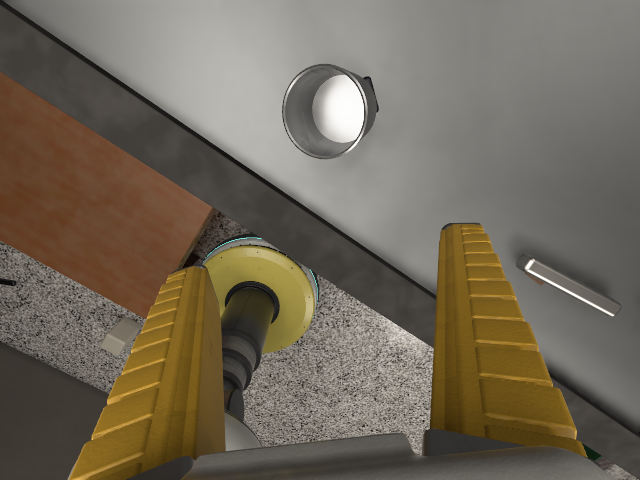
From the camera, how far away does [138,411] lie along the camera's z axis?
7.3 centimetres

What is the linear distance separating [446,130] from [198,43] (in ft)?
1.098

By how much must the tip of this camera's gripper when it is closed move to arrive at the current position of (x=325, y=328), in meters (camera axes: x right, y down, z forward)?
(0.024, 0.403, 1.305)

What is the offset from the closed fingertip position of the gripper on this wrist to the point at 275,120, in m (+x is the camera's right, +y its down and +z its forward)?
(-0.061, -0.174, 0.247)

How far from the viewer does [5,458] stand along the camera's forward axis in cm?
122.9

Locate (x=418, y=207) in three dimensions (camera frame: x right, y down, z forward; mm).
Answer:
(142, -47, 451)

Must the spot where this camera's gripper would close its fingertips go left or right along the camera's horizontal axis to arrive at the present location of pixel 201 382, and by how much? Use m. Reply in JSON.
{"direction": "left", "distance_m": 0.035}

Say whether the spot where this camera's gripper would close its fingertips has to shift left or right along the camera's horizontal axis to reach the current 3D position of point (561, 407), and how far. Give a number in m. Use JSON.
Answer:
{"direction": "right", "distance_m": 0.041}

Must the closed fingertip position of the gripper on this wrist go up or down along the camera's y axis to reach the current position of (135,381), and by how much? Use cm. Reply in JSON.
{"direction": "down", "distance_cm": 2.3}

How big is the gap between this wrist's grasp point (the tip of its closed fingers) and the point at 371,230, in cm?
30.7

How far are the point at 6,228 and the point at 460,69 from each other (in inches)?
47.72

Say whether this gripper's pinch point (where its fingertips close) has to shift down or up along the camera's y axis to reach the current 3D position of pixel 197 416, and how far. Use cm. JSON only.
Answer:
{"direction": "down", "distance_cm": 2.6}

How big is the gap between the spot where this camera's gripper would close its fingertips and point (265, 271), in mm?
935

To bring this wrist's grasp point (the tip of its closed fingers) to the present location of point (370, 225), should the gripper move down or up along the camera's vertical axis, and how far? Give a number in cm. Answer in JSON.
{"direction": "up", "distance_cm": 3.6}

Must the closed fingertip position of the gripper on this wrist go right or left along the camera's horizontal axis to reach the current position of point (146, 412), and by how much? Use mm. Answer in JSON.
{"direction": "left", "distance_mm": 43}

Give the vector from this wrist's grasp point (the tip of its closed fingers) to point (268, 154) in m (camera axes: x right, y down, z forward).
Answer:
(-0.073, -0.133, 0.262)

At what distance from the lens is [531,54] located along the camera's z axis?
0.383 m

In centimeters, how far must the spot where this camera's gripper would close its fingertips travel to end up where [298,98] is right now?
25.2

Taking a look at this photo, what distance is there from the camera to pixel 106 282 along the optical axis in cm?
95.7

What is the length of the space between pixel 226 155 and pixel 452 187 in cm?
31.6
